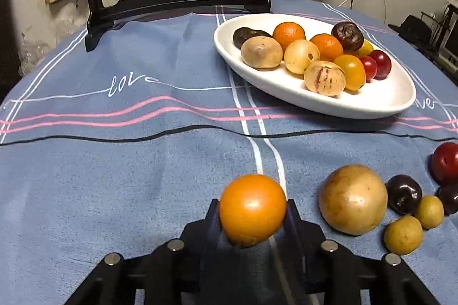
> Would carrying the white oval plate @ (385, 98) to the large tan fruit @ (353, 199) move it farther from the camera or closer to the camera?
closer
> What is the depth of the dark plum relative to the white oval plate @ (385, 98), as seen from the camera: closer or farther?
closer
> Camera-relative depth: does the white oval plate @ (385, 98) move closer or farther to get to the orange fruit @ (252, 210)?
closer
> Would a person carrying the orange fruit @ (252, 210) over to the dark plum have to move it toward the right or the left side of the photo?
right
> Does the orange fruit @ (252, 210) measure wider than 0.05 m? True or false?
false
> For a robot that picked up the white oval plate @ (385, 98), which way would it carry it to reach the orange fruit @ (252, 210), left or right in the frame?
left
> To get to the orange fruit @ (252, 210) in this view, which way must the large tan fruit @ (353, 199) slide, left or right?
left
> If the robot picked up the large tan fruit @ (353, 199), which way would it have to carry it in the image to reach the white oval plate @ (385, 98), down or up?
up
